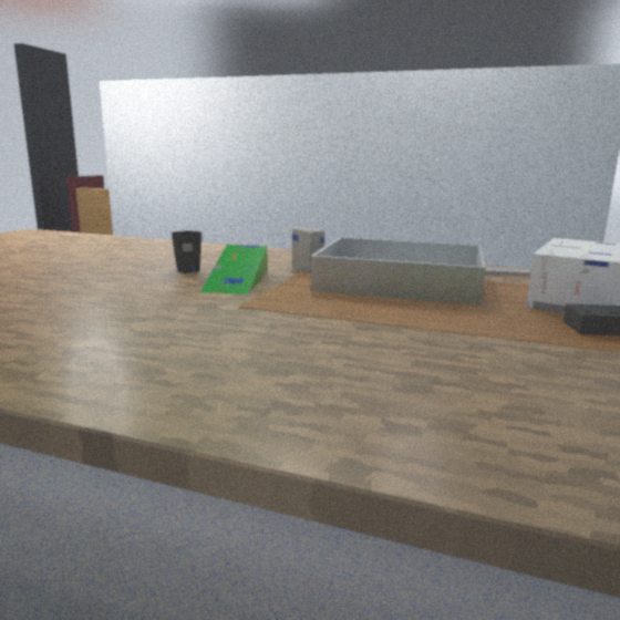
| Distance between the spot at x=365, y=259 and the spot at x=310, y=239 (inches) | 6 |
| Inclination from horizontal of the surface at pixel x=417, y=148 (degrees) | 90 |
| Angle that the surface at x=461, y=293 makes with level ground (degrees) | 90 |
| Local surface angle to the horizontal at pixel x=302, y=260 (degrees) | 90 |
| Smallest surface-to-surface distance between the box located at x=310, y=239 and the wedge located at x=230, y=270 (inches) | 2 |
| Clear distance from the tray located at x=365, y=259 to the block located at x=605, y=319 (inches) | 4 |
